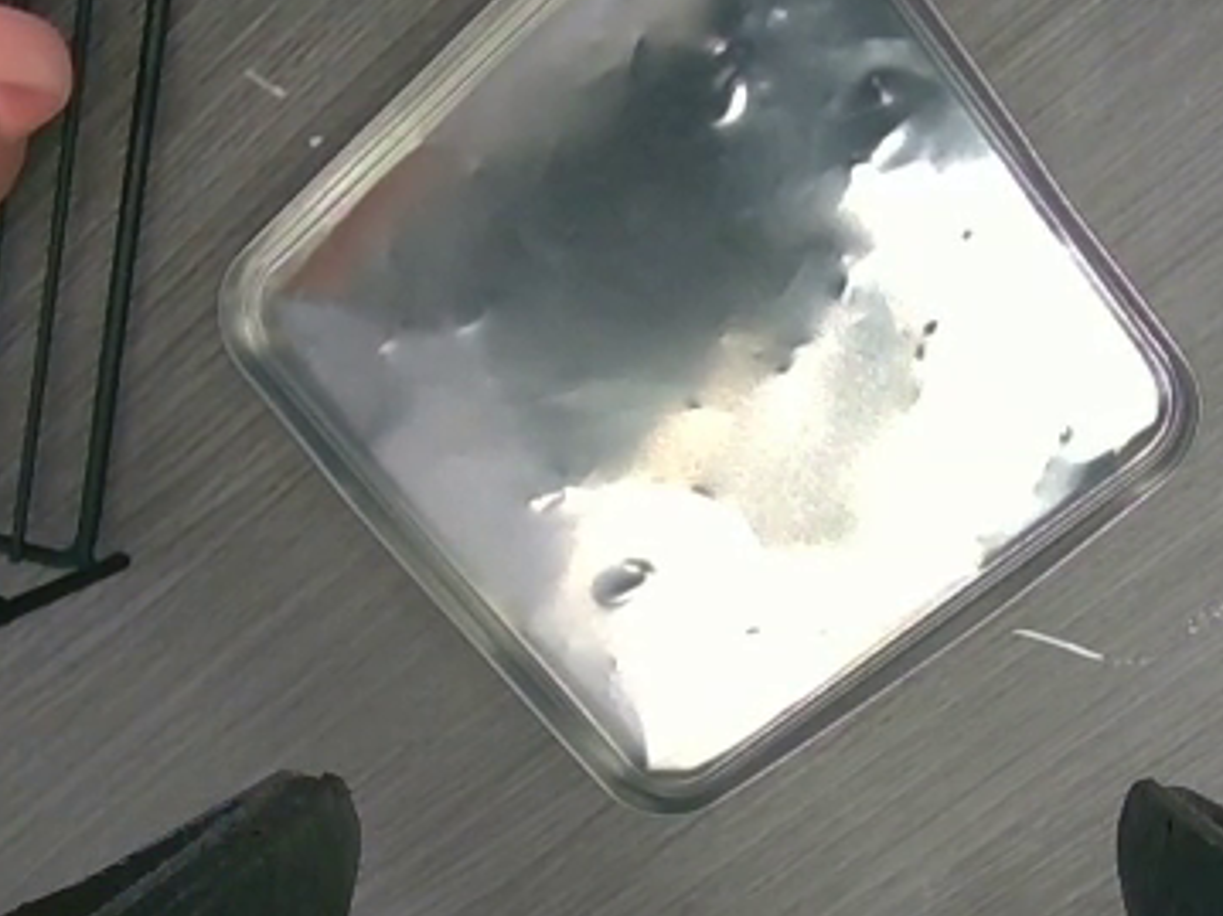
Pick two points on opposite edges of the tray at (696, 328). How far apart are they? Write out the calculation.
True size ≈ 18.9 cm
Edge pixels: (469, 31), (936, 643)
Size in pixels = √((936 - 469)² + (643 - 31)²) = 770 px
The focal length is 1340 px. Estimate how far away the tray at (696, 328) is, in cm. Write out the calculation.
Distance = focal length · true size / size in pixels = 1340 · 18.9 / 770 = 32.9 cm
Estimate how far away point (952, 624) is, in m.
0.350
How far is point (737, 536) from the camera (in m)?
0.347
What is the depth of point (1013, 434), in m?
0.334
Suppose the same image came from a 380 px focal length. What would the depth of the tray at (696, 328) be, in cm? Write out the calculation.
Distance = focal length · true size / size in pixels = 380 · 18.9 / 770 = 9.3 cm
